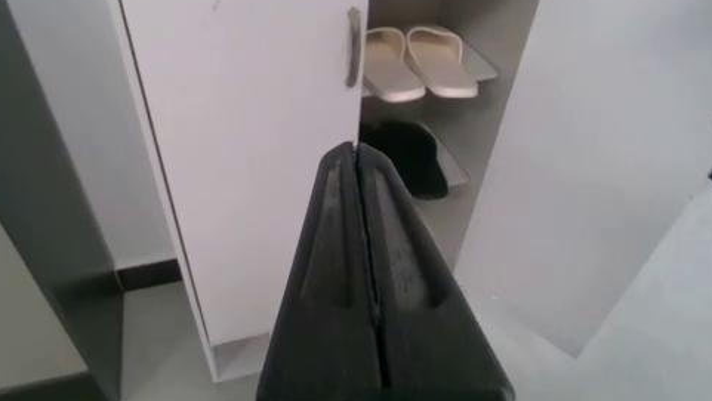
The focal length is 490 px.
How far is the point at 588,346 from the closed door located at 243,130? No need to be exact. ~32 inches
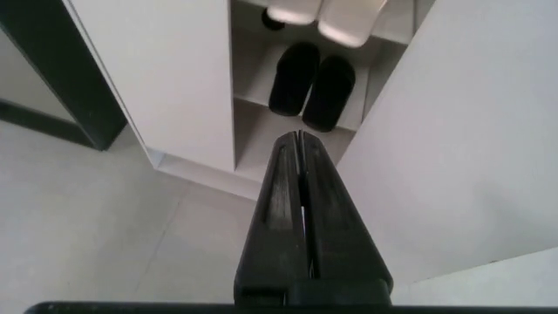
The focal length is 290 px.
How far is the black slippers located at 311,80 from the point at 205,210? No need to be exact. ~19 inches
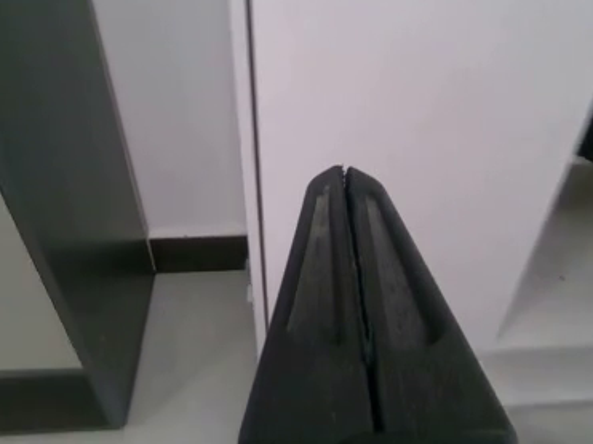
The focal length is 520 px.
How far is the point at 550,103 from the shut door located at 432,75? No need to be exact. ~4 inches
